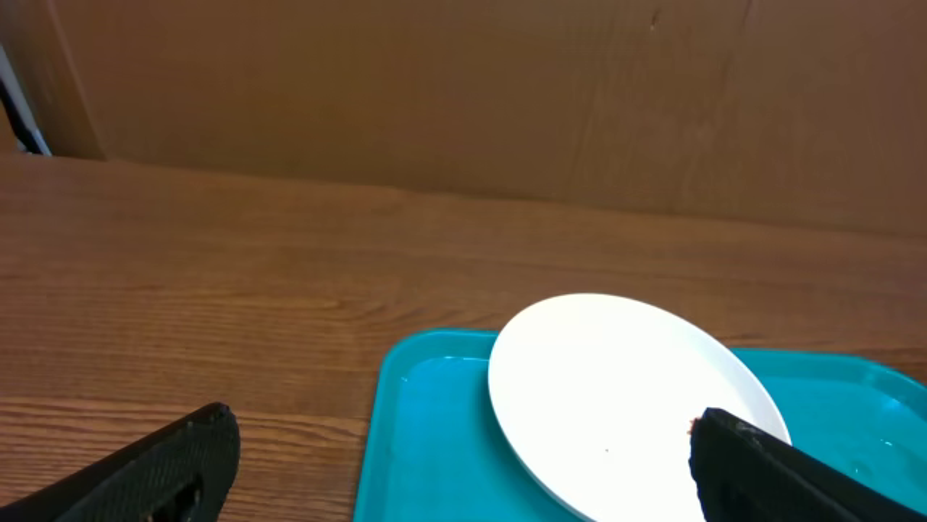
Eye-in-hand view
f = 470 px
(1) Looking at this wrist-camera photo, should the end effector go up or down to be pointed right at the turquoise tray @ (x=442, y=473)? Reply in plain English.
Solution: Seen from the hand camera, aiming at the turquoise tray calls for a shift down.
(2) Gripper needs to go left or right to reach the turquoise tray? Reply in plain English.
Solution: With the gripper as reference, the turquoise tray sits to the left.
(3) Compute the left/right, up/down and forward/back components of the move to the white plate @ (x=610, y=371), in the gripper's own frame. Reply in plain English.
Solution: In the end effector's own frame, reaching the white plate @ (x=610, y=371) takes a move of 10.6 cm to the right, 15.0 cm down and 20.2 cm forward.
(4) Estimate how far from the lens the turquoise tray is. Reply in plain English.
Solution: The range from the camera to the turquoise tray is 26.6 cm.
